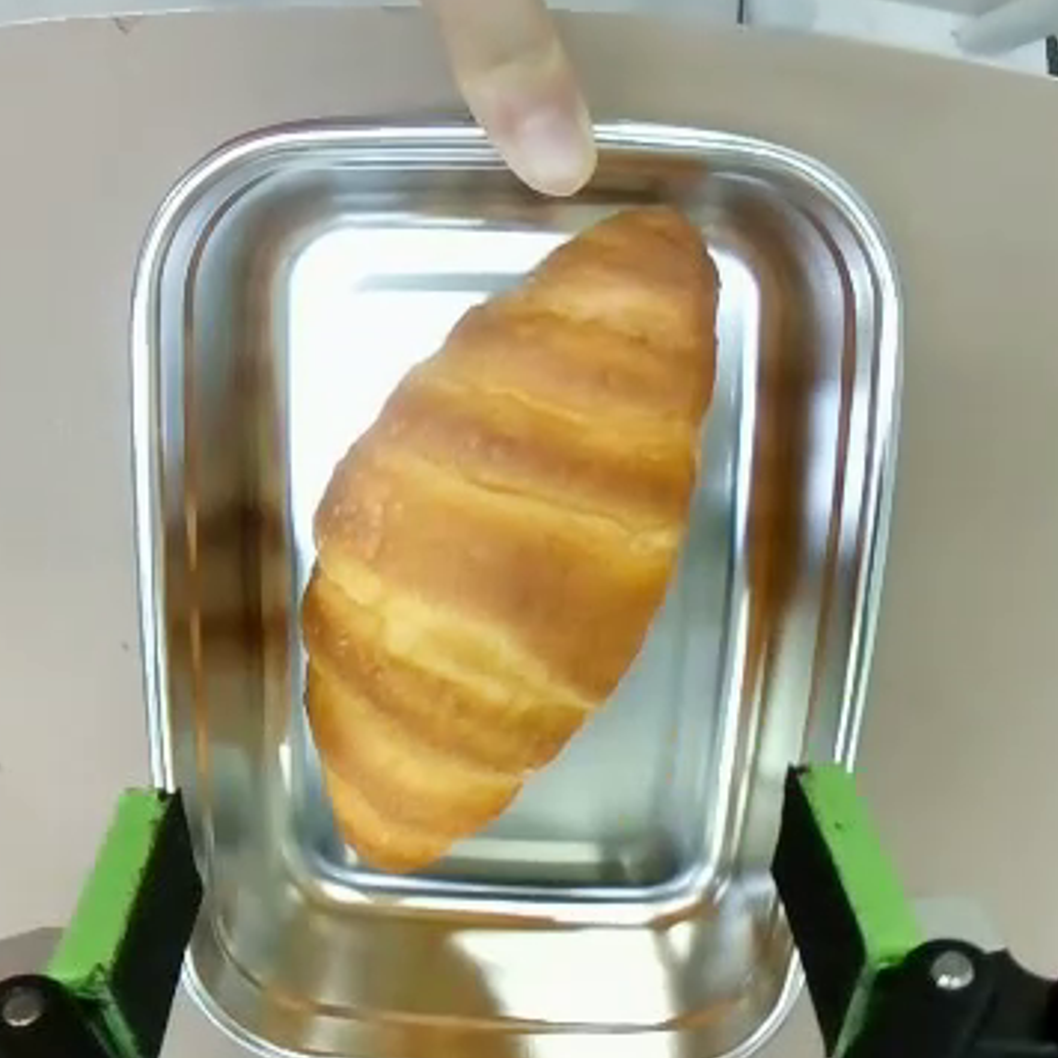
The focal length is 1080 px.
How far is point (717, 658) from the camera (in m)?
0.235
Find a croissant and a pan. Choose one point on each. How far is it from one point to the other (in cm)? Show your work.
Croissant: pixel (509, 536), depth ≈ 18.4 cm
Pan: pixel (827, 670), depth ≈ 18.5 cm
Offset in the image plane ≈ 6.3 cm
Depth offset = 18.5 − 18.4 = 0.1 cm
Distance = √(offset in the image plane² + depth offset²) = √(6.3² + 0.1²) = 6.3 cm
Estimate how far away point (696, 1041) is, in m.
0.204
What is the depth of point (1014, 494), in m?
0.221
